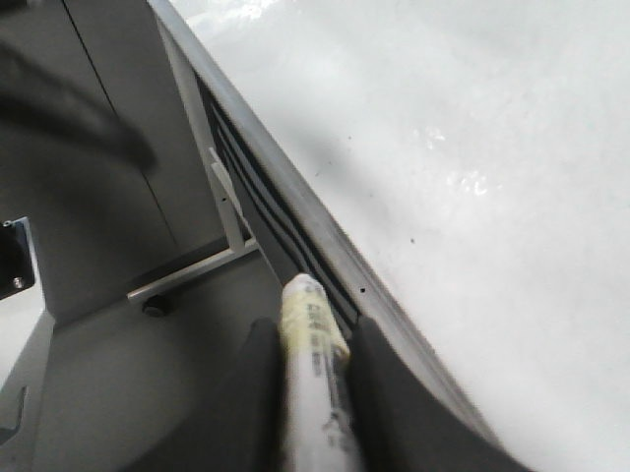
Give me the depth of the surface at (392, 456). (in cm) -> Approximately 6.3 centimeters
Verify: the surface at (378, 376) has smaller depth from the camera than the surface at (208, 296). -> Yes
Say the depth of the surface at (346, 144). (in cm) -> Approximately 30.7 centimeters
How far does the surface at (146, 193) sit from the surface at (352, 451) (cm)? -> Approximately 109.1 centimeters
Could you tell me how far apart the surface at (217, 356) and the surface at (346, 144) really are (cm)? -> Approximately 106.9 centimeters
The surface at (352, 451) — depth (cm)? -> Approximately 7.4 centimeters
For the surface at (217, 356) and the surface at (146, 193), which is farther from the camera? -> The surface at (217, 356)
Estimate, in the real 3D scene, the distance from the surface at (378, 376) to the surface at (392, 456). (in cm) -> Approximately 2.2 centimeters
